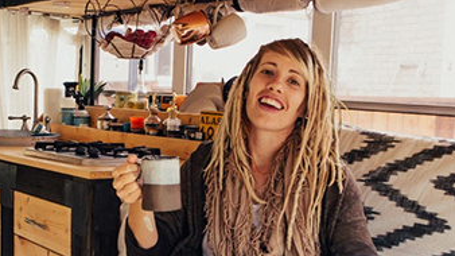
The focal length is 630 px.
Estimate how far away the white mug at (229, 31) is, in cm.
283.4
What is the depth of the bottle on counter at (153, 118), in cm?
294.7
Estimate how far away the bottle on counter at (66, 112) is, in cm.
383.2
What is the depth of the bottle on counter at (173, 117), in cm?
279.7
